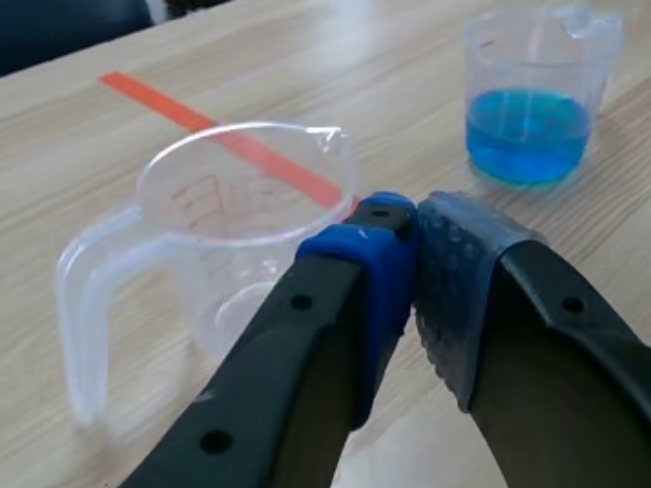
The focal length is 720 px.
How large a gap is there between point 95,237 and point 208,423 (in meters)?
0.224

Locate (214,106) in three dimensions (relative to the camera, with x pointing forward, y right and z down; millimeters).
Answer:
(556, -86, -107)

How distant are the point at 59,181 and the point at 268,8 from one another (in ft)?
1.108

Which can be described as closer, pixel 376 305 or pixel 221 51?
pixel 376 305

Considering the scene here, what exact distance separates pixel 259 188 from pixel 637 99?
353mm

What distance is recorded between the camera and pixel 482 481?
0.945ft

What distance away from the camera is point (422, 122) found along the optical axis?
52.4 cm

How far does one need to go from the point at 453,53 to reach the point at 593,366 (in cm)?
57.9

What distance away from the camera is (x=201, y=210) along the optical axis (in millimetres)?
327

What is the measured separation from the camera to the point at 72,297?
280 millimetres

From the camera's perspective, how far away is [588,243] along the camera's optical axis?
407mm

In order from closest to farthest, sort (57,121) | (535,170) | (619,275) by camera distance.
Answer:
1. (619,275)
2. (535,170)
3. (57,121)

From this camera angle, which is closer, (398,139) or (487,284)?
(487,284)

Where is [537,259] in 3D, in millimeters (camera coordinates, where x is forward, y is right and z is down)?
(101, 30, 2)

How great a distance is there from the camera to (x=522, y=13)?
1.485 feet

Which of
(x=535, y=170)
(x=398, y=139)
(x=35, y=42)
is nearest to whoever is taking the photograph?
(x=535, y=170)

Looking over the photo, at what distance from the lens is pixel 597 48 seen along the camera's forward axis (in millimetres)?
433

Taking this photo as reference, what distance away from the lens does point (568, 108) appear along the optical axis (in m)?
0.421

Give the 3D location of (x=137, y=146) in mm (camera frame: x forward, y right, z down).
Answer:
(511, -133, -69)

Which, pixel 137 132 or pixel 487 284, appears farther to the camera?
pixel 137 132

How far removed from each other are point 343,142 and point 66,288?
13.4 centimetres

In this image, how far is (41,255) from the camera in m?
0.417

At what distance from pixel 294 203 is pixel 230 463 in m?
0.270
